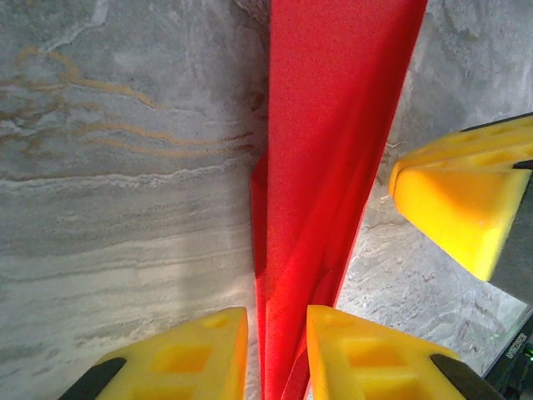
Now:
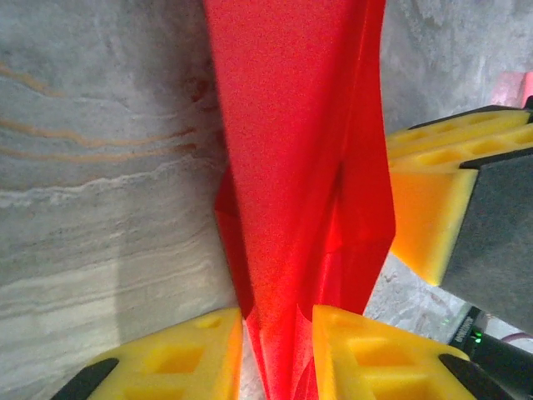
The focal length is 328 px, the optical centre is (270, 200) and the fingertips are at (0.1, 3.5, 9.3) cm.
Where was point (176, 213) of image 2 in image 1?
[237, 200]
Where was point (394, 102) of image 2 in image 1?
[429, 110]
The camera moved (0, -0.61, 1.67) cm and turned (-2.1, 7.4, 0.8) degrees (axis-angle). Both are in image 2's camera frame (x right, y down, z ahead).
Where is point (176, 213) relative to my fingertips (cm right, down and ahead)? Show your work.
In image 1: (237, 200)
Lens distortion: small
Corrected for the turn = (237, 200) rotated by (2.1, -7.4, -0.8) degrees = (193, 189)
Disparity in y = 189 - 213 = -24 px
Pixels from centre = 189 - 200 = -11 px
Depth = (focal length * move down - pixels from centre * move ahead) / disparity = (328 * (-0.61) - (-11) * 1.67) / (-24) = (-200.08 - (-18.37)) / (-24) = -181.71 / (-24) = 7.6 cm
Right of the camera = (x - centre x) * depth / focal length = (176 - 270) * 7.6 / 328 = -2.2 cm
Down from the camera = (y - centre y) * depth / focal length = (213 - 200) * 7.6 / 328 = 0.3 cm
From the fingertips = (right, down, depth) - fingertips = (-2.2, 0.3, 7.6) - (0.1, 3.5, 9.3) = (-2.3, -3.2, -1.7) cm
Between the fingers? no
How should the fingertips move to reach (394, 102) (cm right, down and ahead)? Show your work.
In image 1: (429, 110)
Lens distortion: small
Corrected for the turn = (429, 110) rotated by (2.1, -7.4, -0.8) degrees = (380, 100)
Disparity in x = 380 - 394 = -14 px
Pixels from centre = 380 - 270 = 110 px
Depth = (focal length * move right - pixels from centre * move ahead) / disparity = (328 * 0 - 110 * 1.67) / (-14) = (0 - 183.7) / (-14) = -183.7 / (-14) = 13.1 cm
Right of the camera = (x - centre x) * depth / focal length = (394 - 270) * 13.1 / 328 = 5.0 cm
Down from the camera = (y - centre y) * depth / focal length = (102 - 200) * 13.1 / 328 = -3.9 cm
From the fingertips = (right, down, depth) - fingertips = (5.0, -3.9, 13.1) - (0.1, 3.5, 9.3) = (4.9, -7.4, 3.8) cm
Between the fingers? no
